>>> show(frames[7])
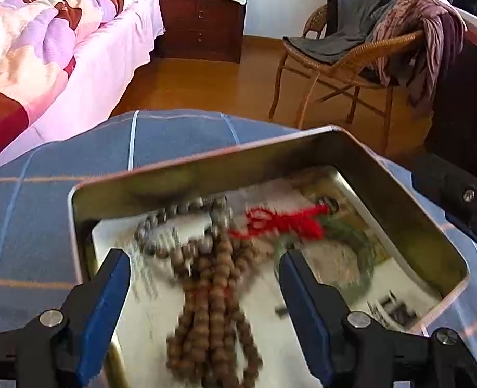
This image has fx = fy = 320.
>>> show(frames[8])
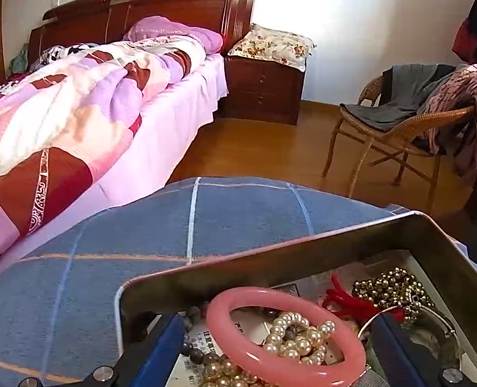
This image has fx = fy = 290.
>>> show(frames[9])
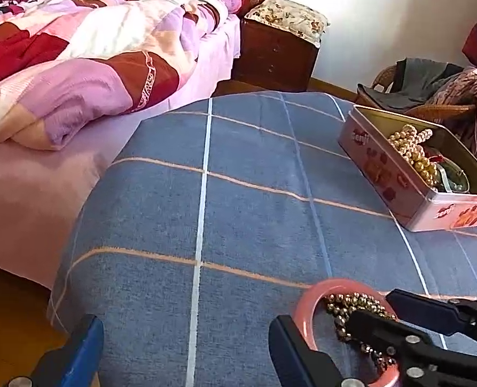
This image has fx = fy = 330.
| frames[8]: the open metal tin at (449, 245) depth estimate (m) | 0.146 |
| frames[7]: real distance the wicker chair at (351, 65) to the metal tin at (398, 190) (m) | 0.865 |
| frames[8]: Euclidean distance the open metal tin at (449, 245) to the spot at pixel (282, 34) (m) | 1.972 |
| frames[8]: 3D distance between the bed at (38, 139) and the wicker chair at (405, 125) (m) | 1.025 |
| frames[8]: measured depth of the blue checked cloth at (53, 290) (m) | 0.161 |
